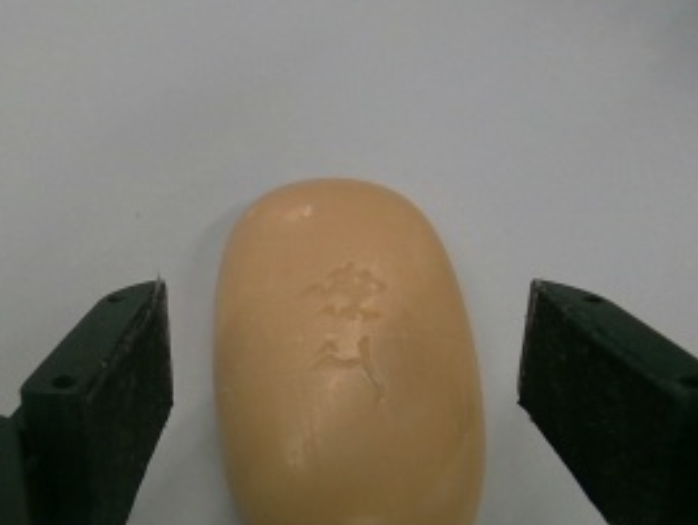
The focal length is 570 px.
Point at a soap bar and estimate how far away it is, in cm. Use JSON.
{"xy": [345, 371], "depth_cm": 11.5}
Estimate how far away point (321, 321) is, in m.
0.121
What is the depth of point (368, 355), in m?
0.117
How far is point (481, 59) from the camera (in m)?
0.190
